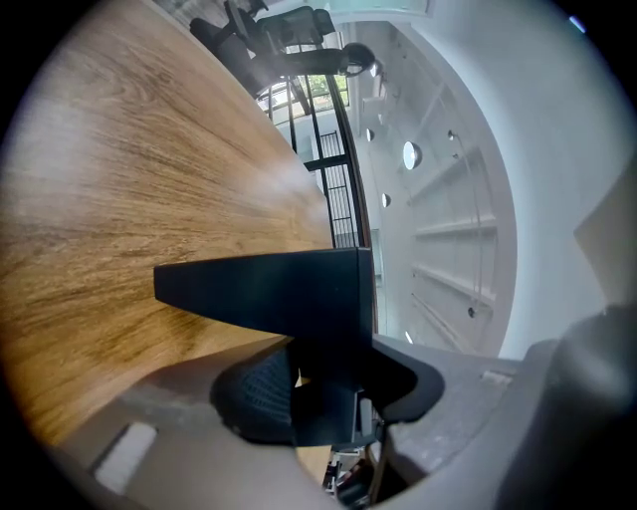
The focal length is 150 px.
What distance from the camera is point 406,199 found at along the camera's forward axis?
519.4 cm

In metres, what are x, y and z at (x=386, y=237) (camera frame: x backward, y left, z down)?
(-6.051, -2.712, -0.893)

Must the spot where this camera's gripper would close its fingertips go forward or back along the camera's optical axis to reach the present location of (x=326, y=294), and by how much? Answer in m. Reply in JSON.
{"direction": "back", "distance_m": 0.037}

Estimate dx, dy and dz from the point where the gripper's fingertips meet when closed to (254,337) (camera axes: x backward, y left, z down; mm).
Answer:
(-65, 98, 50)

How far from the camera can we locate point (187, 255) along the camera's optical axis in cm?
10.6

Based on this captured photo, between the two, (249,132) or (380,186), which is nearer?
(249,132)

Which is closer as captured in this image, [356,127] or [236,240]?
[236,240]

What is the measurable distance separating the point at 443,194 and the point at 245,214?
486.0 cm

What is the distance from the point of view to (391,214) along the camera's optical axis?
5640 mm

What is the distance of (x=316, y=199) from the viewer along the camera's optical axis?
0.60 metres

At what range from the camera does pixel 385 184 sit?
5463 mm

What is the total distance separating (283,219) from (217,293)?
0.769ft

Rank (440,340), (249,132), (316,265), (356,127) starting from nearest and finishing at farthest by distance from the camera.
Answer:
(316,265)
(249,132)
(440,340)
(356,127)

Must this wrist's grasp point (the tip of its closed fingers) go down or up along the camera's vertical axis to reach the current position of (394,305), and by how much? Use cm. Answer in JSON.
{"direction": "down", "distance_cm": 214.2}

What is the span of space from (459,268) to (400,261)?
287.0cm

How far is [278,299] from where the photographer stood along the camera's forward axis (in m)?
0.08

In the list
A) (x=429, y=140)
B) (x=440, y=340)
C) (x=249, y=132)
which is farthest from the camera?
(x=440, y=340)

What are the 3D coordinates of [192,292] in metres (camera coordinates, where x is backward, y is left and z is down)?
(-0.092, 0.099, 0.026)

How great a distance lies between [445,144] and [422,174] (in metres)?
1.50

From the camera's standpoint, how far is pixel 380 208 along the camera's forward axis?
236.15 inches

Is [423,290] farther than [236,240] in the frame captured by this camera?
Yes

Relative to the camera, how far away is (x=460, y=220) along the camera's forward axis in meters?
2.86

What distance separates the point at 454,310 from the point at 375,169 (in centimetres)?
582.4

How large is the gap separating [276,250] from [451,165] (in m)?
4.39

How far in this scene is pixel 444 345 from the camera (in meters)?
3.42

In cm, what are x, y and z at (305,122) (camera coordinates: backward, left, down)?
(-475.9, 69.9, -545.5)

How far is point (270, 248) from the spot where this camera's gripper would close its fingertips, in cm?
17.7
